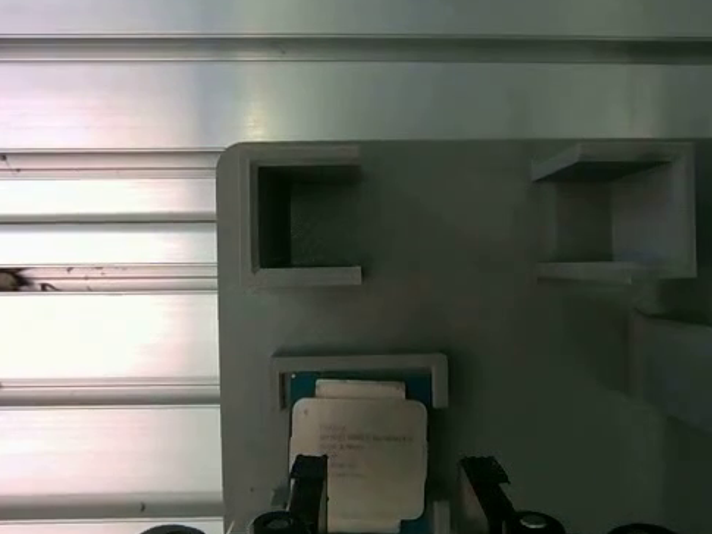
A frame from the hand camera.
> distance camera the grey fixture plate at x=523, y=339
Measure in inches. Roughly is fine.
8 inches
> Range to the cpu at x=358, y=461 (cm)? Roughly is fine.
18 centimetres
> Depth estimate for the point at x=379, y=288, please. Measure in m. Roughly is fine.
0.20 metres
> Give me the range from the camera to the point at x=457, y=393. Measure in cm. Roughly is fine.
20 centimetres
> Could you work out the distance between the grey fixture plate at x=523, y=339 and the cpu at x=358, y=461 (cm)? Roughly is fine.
7 centimetres
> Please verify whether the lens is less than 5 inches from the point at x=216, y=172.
no
